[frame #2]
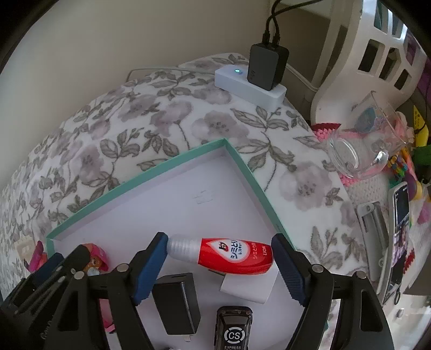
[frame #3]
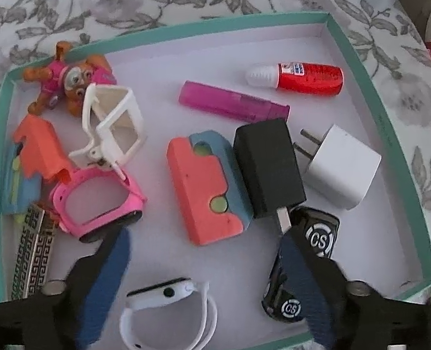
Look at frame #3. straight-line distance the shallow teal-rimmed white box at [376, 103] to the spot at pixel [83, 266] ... 21.3 centimetres
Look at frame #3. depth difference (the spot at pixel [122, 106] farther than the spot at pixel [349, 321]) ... 9.6 centimetres
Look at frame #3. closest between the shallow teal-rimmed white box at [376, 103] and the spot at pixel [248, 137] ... The spot at pixel [248, 137]
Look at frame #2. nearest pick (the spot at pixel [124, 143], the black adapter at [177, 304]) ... The black adapter at [177, 304]
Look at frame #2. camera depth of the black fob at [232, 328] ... 10.2 centimetres
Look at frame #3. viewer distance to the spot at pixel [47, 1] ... 26.7 centimetres
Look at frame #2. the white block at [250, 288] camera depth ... 11.7 centimetres
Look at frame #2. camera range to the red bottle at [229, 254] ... 9.8 centimetres
